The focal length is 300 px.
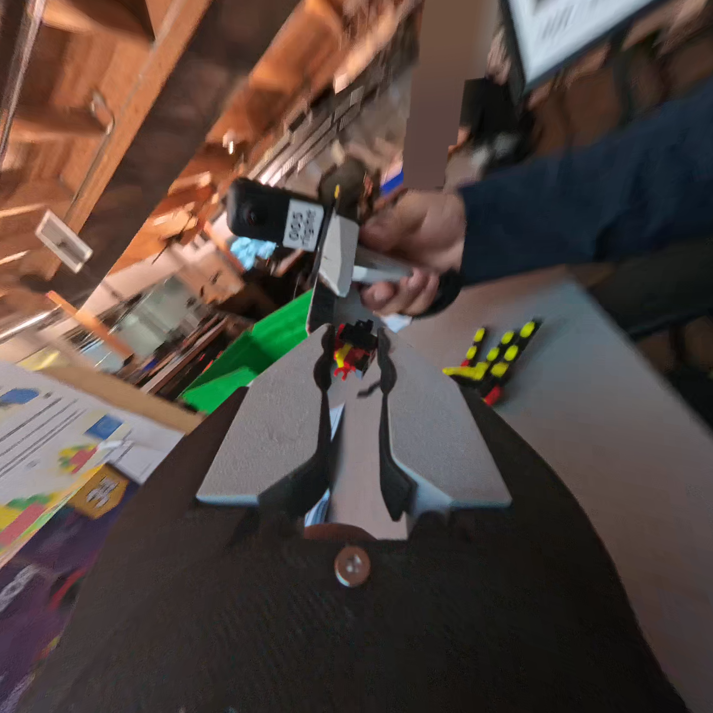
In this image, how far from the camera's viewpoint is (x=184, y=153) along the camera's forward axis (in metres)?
3.78

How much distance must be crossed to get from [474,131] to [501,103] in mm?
249

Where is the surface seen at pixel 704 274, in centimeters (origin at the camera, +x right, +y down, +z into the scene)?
(30.1, -7.1, 25.9)

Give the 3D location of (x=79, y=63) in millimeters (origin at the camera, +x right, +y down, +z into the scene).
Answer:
(-2821, -2984, 3044)

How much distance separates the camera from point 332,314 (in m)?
0.20

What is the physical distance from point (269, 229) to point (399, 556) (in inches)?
10.55

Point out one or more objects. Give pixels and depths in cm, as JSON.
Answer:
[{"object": "grey bench", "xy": [578, 443], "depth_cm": 17.6}, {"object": "dark blue sleeve", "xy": [578, 200], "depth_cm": 23.4}, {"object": "green bin", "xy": [250, 358], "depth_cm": 69.8}, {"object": "open instruction sheet", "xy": [58, 424], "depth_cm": 34.5}, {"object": "small lego build", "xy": [354, 353], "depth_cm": 13.6}]

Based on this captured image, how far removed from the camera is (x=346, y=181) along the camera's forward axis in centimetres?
497.9

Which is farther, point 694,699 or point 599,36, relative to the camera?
point 599,36

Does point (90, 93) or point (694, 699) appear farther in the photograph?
point (90, 93)

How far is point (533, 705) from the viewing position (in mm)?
37

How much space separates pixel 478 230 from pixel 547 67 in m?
0.49

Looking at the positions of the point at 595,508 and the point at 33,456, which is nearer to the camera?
the point at 595,508

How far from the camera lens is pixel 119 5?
2859 mm

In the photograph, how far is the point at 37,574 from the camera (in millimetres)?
203

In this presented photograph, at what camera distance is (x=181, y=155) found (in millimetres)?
3802

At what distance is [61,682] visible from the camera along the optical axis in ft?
0.14

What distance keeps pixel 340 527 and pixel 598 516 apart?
0.14 m
